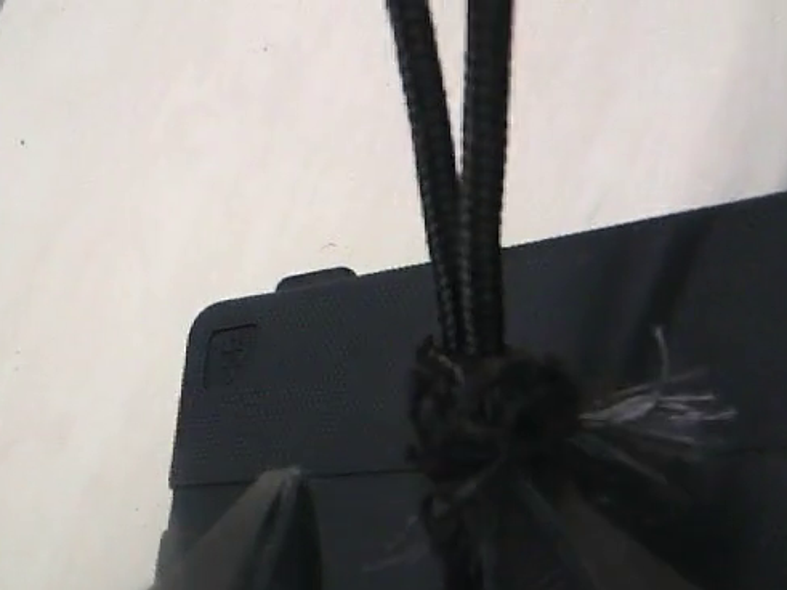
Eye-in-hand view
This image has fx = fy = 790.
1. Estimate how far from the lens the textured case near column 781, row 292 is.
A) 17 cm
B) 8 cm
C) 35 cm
A) 17 cm
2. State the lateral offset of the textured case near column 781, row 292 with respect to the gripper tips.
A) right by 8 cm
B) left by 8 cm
A) right by 8 cm
